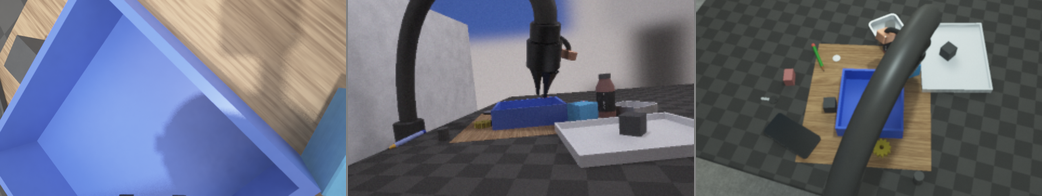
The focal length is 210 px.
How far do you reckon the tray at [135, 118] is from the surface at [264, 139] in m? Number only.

0.111

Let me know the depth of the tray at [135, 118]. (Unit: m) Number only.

0.181

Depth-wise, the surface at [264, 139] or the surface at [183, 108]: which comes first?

surface at [264, 139]

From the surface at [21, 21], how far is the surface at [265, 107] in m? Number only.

0.259

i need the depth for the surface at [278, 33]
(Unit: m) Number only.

0.139

